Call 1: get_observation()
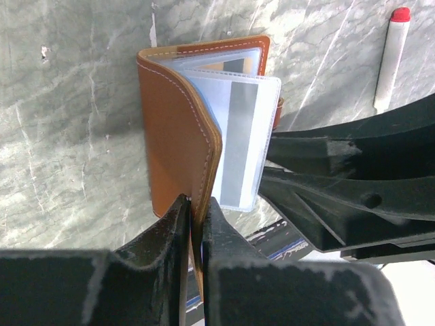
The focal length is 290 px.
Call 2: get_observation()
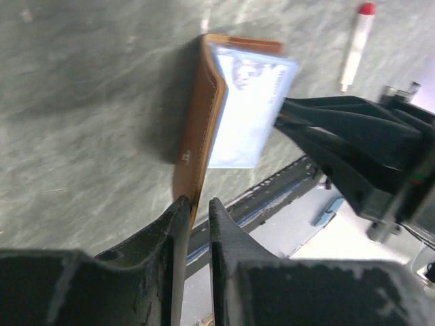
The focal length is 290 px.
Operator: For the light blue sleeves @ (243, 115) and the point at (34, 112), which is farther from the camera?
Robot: The light blue sleeves @ (243, 115).
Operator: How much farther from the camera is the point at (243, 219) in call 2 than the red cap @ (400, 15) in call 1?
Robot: 19.3cm.
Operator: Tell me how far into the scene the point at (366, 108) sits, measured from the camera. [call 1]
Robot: 28.9cm.
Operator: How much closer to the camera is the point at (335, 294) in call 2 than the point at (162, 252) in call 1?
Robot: 4.6cm.
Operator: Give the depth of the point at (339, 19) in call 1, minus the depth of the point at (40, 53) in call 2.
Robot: 7.7cm.
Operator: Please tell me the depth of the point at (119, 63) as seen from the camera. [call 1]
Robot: 13.8cm.
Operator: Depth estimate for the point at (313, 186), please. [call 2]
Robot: 56.2cm.
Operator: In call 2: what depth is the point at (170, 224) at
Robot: 10.0cm.
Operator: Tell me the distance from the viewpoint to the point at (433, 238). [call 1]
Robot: 14.1cm.
